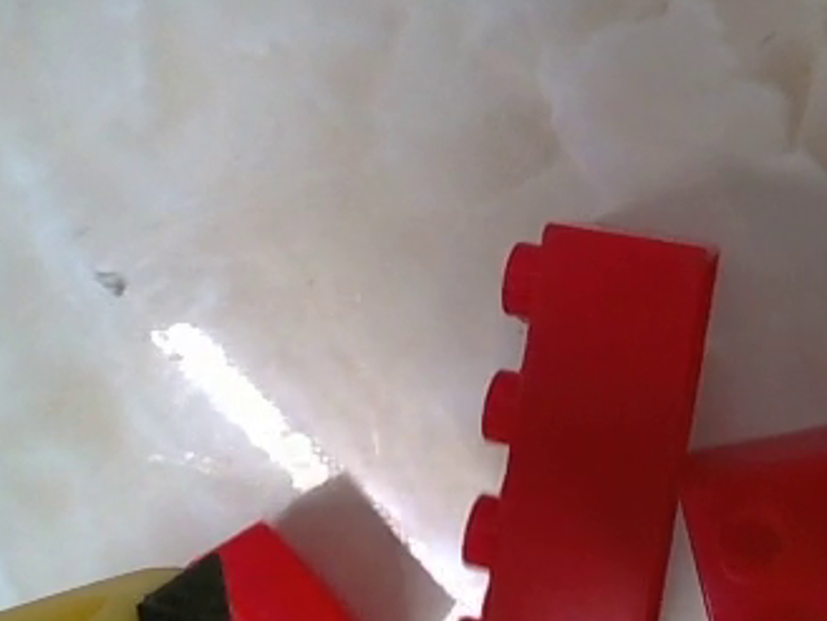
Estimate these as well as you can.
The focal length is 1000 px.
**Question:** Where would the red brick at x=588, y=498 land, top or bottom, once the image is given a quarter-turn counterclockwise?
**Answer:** top

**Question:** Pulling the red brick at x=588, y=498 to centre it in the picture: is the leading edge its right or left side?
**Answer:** left

